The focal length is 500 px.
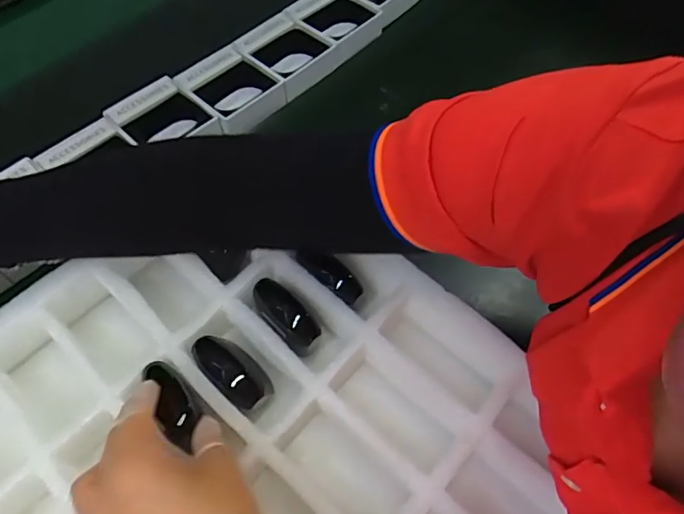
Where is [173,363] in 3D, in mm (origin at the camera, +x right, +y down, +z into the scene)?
(-113, 72, 339)

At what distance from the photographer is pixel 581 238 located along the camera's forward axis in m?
0.222

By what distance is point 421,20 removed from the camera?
0.615 metres

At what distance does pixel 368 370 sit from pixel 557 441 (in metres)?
0.145

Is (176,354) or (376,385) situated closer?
(176,354)

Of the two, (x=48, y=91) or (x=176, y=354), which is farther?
(x=48, y=91)

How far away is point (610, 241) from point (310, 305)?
215 mm

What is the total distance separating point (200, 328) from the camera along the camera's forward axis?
0.354 m

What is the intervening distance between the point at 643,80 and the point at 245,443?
0.289m

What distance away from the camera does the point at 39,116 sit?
2.004 ft

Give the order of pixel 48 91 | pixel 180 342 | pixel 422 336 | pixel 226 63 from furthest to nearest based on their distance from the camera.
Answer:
pixel 48 91, pixel 226 63, pixel 422 336, pixel 180 342

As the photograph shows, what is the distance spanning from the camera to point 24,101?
1.968 ft

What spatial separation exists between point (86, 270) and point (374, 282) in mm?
217

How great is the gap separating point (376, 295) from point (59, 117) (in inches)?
18.84

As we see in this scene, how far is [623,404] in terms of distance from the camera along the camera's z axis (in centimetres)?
20.5

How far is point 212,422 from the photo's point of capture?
1.045 ft

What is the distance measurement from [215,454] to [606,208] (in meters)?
0.232

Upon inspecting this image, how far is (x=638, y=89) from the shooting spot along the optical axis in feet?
0.703

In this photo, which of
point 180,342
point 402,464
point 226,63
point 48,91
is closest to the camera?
point 402,464

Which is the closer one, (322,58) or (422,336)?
(422,336)

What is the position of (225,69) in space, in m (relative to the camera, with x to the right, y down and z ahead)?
(-0.125, -0.201, 0.541)

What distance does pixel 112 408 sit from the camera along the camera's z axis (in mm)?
320

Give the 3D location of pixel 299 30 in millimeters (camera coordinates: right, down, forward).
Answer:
(-48, -261, 579)
